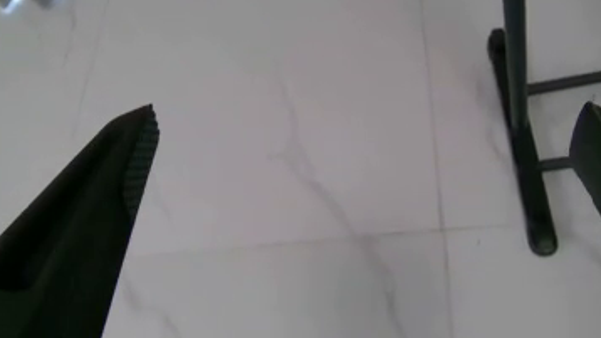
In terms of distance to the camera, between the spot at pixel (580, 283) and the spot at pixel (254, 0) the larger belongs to the spot at pixel (254, 0).
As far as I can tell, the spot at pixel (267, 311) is 93.9 centimetres from the camera.
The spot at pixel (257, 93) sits 112.3 centimetres from the camera.
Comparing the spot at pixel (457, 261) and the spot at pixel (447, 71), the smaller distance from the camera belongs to the spot at pixel (457, 261).
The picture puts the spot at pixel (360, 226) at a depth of 94.1 centimetres.
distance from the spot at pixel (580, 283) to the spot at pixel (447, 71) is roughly 42.8 centimetres
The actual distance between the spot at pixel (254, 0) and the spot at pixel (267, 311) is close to 69.2 centimetres.
